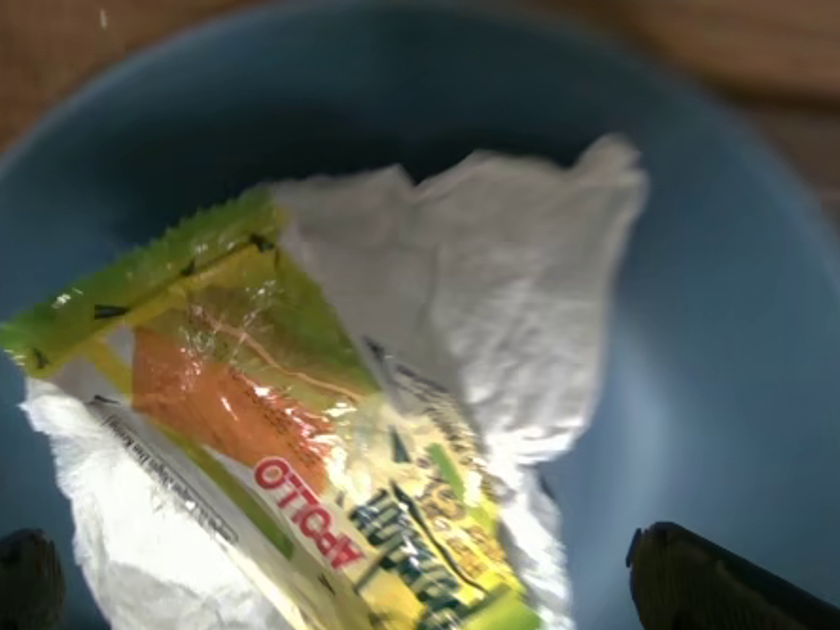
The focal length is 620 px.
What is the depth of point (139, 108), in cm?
12.2
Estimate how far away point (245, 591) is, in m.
0.144
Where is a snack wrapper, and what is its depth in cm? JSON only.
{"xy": [284, 409], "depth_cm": 12.5}
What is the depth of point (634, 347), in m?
0.152
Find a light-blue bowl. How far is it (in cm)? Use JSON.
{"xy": [746, 443], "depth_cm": 13.9}
